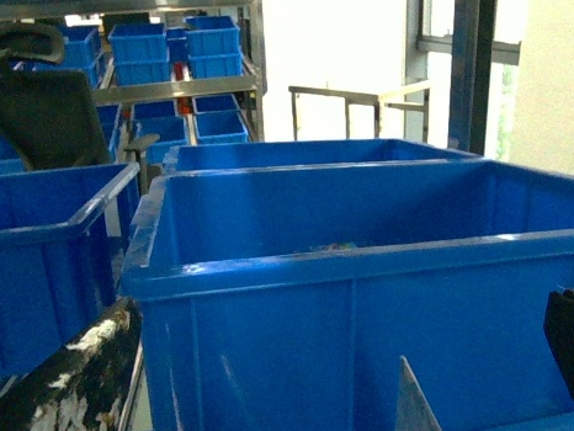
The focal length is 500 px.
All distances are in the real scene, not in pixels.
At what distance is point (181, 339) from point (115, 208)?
47.2cm

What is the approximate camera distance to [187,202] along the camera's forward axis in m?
0.627

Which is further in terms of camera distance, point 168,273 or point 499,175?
point 499,175

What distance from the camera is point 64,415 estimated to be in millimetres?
74

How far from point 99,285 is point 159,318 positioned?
1.107 ft

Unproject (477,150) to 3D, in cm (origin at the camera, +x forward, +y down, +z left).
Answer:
(85.2, -11.4, -33.4)

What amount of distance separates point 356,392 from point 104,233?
42.1 centimetres

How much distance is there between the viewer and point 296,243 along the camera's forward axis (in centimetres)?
67.1

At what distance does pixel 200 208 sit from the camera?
2.075ft

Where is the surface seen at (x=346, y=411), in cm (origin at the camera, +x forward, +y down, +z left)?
(34.6, 13.7, -4.2)

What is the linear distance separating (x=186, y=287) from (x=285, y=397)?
4.19 inches

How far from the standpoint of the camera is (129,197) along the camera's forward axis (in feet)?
2.759

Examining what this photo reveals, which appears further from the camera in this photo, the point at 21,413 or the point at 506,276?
the point at 506,276

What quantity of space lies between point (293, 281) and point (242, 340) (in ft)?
0.164

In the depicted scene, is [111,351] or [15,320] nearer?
[111,351]

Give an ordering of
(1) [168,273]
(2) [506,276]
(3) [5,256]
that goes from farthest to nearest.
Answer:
(3) [5,256], (2) [506,276], (1) [168,273]

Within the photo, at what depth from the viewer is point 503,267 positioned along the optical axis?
1.124 ft

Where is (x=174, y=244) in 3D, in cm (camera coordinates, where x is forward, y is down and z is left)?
(60.7, 3.5, 13.7)

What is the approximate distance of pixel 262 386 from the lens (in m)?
0.324

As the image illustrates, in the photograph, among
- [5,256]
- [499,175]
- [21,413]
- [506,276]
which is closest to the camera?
[21,413]

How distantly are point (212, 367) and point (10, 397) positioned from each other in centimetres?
24.8

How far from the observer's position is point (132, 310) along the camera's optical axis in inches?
3.81

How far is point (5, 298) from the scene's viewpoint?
1.771ft
